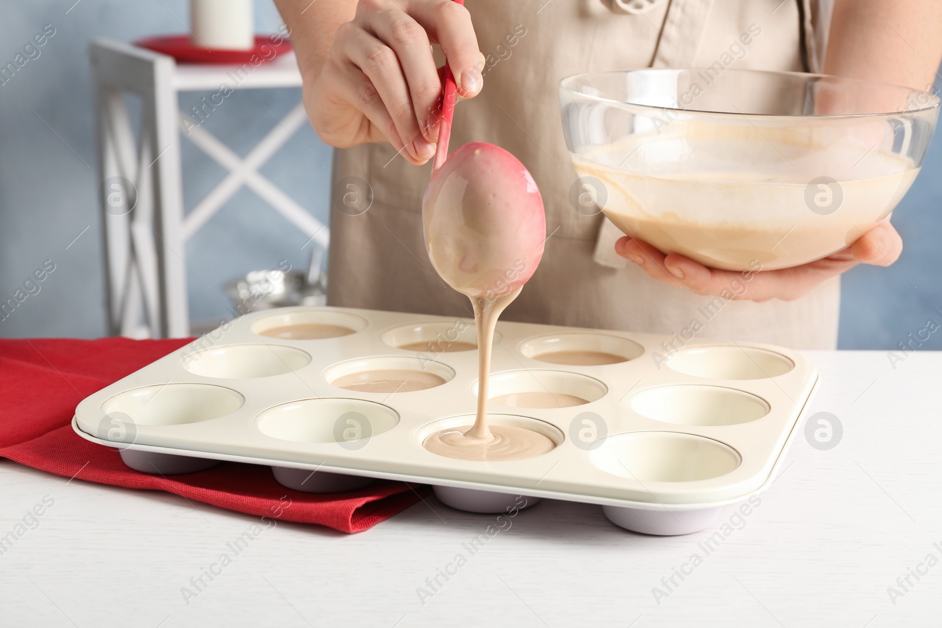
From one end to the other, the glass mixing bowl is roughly 18.9 cm.
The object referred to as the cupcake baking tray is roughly 36.9 cm long.
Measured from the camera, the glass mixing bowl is 76.9 cm away.
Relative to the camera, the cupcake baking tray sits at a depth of 72.0 cm.
